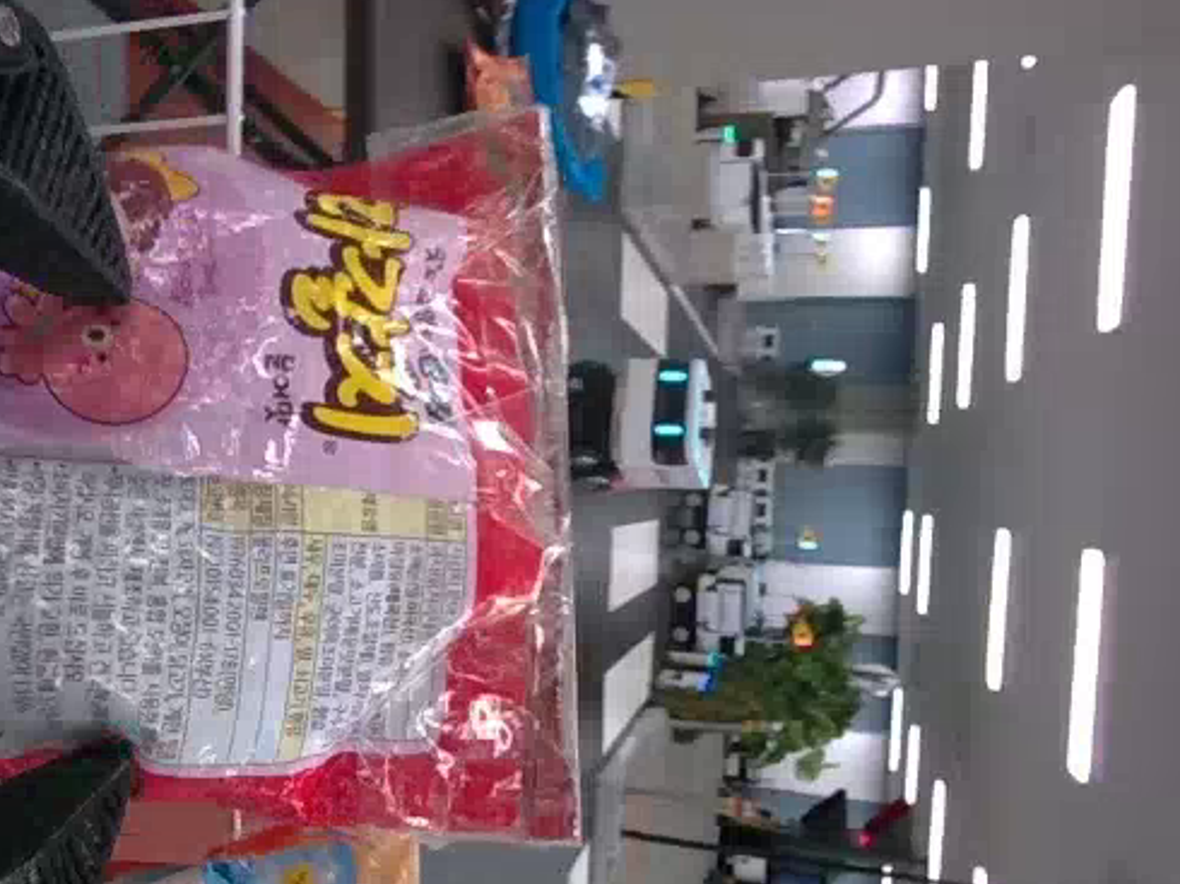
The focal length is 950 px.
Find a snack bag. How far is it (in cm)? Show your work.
Pixel: (232, 521)
Opposite edges: (130, 156), (148, 797)
Apparent size = sqrt((148 - 130)^2 + (797 - 156)^2) = 641 px
True size ≈ 12.8 cm
Distance = focal length * true size / apparent size = 950 * 12.8 / 641 = 19.0 cm
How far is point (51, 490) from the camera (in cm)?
16.5
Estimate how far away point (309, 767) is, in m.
0.187
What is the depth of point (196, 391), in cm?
17.7
